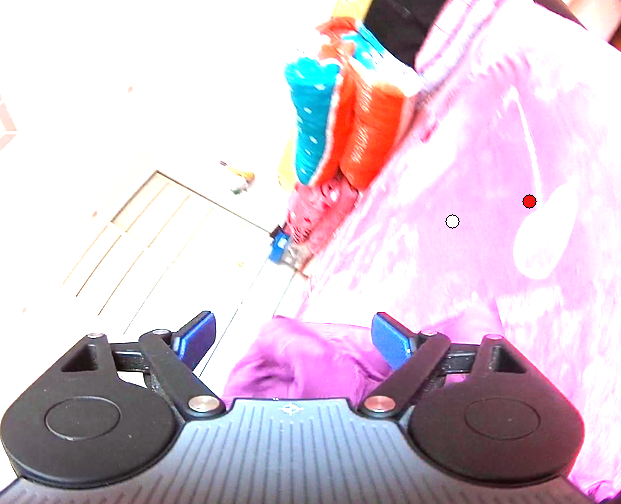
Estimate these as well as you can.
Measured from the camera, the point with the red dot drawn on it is 0.25 m away.
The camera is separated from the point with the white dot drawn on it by 0.40 m.
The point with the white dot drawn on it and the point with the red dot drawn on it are 0.16 m apart.
